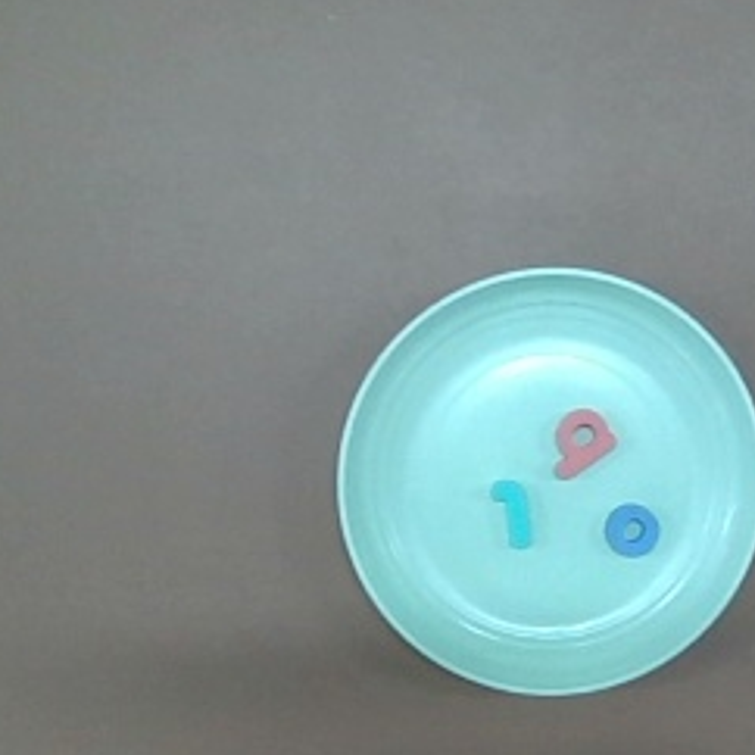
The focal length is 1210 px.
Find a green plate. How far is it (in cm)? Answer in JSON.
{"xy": [550, 453], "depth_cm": 57.3}
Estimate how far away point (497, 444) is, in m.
0.571
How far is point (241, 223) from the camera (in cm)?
56.0
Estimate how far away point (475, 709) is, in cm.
59.6
